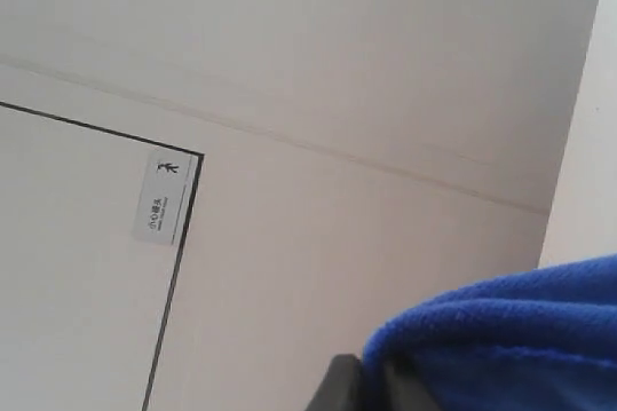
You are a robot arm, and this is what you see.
The estimate for the length of the small white label at (166,184) is 122 millimetres.
Relative to the camera, the small white label at (166,184) sits at a depth of 747 millimetres.
